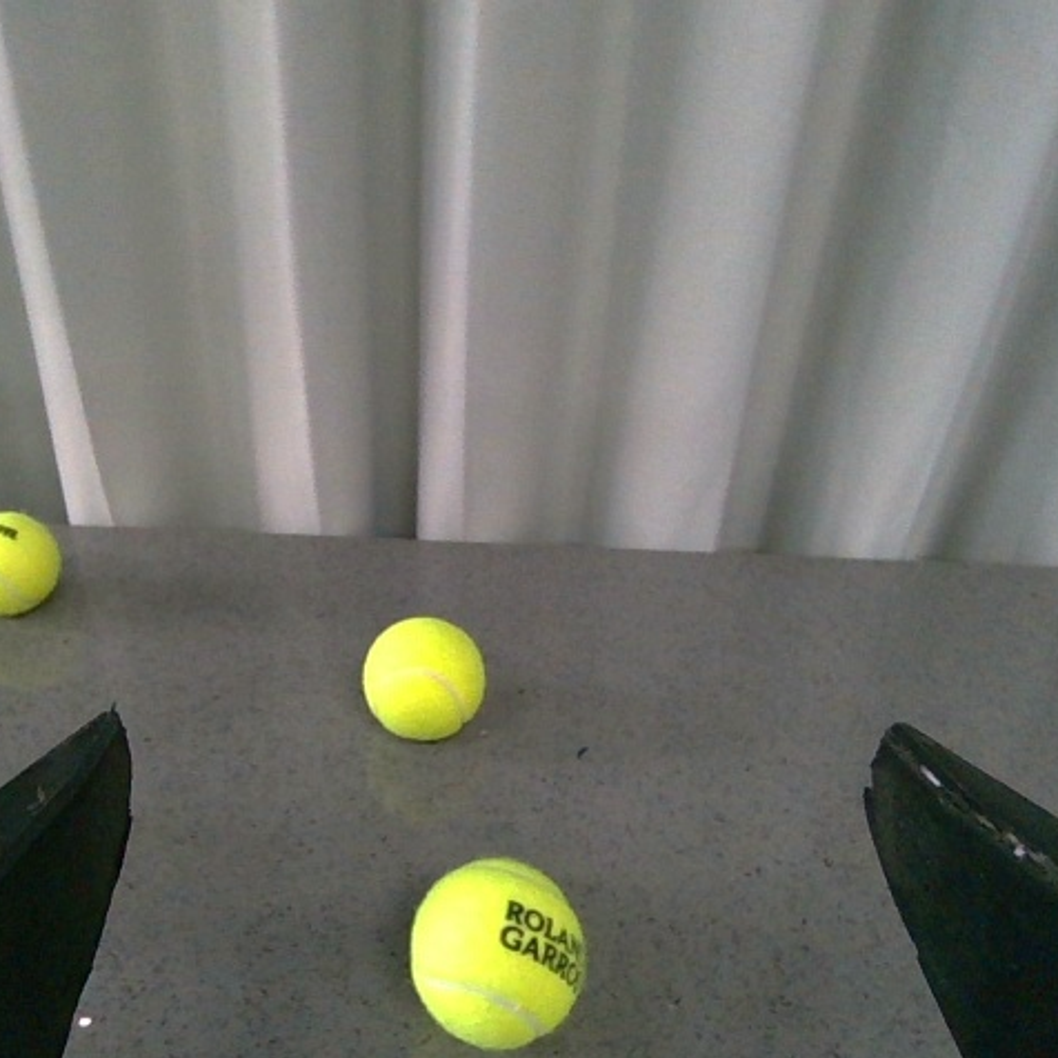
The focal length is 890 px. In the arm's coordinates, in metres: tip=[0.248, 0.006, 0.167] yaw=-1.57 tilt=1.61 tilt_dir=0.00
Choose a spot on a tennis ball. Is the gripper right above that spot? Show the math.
Tennis ball: pixel (496, 934)
Spot straight below the gripper: below the picture
Offset right in the picture ≈ 0.017 m
Offset up in the picture ≈ 0.141 m
Picture right, in the arm's axes = (cos(yaw), sin(yaw)) = (cos(-1.57), sin(-1.57)) = (0.001, -1.000)
Picture up, in the arm's axes = (-sin(yaw), cos(yaw)) = (1.000, 0.001)
Move = offset right × picture right + offset up × picture up = 0.017 × (0.001, -1.000) + 0.141 × (1.000, 0.001) = (0.141, -0.017) m
New position = tip + move = (0.248, 0.006) + (0.141, -0.017) = (0.389, -0.011) m
Distance to move = √(0.141² + (-0.017)²) = 0.142 m
Lined up (within 0.02 m)? 0.142 ≥ 0.02, so no
